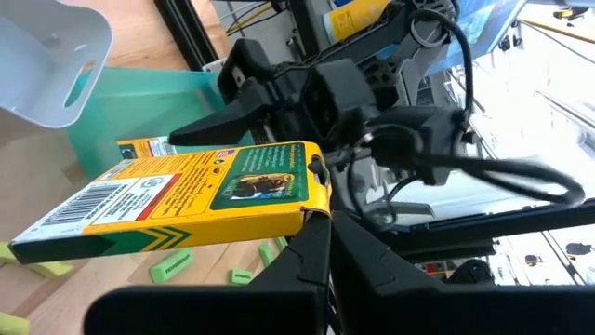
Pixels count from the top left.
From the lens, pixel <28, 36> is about 28.6 cm away.
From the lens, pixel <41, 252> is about 10.9 cm away.
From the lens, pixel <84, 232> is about 10.8 cm away.
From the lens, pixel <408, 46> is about 37.3 cm away.
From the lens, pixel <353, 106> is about 20.9 cm away.
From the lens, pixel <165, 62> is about 45.5 cm away.
